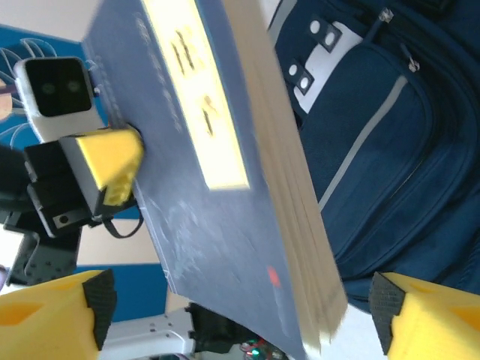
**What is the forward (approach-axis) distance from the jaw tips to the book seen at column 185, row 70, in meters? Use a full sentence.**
The fingertips would come level with the book seen at column 185, row 70 after a forward move of 0.061m.

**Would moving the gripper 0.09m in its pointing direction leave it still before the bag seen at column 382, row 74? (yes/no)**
yes

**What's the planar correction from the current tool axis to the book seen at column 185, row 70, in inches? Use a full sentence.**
The sideways and vertical offset from the gripper's axis to the book seen at column 185, row 70 is 0.9in to the left and 2.3in up.

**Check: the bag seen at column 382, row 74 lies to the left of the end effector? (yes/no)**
no

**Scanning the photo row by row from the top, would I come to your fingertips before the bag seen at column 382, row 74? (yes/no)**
No.

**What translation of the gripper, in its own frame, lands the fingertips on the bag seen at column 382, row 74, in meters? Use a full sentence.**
The fingertips will meet the bag seen at column 382, row 74 after a gripper-frame move of 0.130m to the right, 0.038m up and 0.218m forward.

